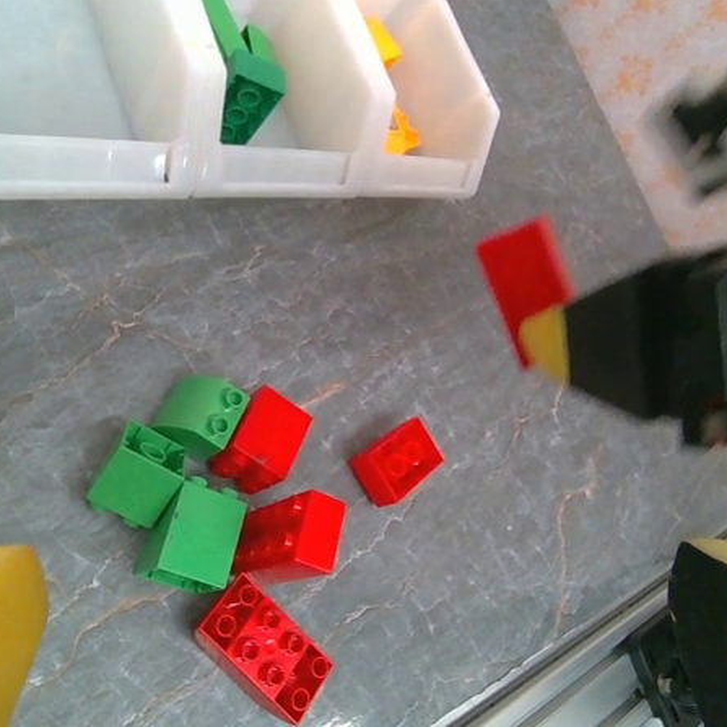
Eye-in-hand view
Prompt: Pulling the green lego at column 187, row 548 to centre it in the picture: is the leading edge its left or right side?
Response: right

Prompt: Does hugging the right side of the frame give less or more clearance from the red lego at column 246, row 633 than hugging the left side?
Response: more

Prompt: If the robot turned its wrist camera as little as possible so that the green lego at column 187, row 548 just slipped out of view, would it turn left or right?
Response: right

